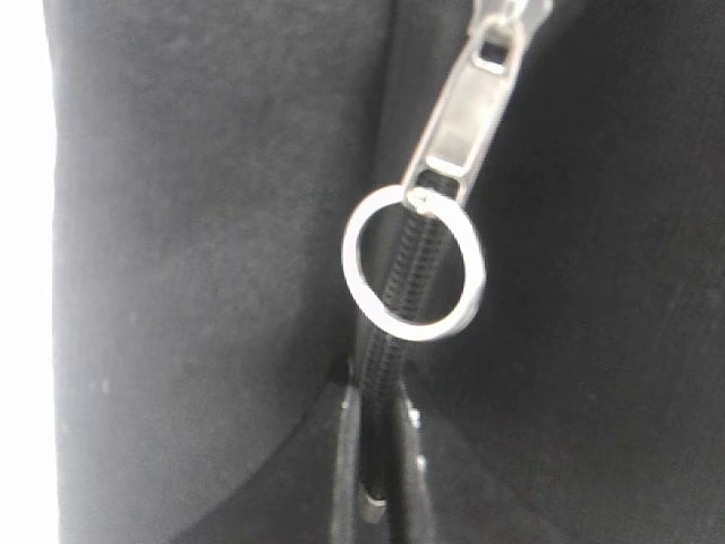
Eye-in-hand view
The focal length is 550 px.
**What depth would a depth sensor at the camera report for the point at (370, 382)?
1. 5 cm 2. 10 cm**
2

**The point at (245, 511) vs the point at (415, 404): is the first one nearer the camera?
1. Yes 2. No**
1

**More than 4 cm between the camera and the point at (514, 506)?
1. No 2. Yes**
2

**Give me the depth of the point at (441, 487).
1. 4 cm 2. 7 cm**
2

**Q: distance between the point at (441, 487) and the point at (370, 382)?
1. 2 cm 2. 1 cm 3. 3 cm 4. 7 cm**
3

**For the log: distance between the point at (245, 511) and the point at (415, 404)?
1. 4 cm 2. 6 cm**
1

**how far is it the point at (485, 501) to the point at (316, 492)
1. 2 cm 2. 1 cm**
1

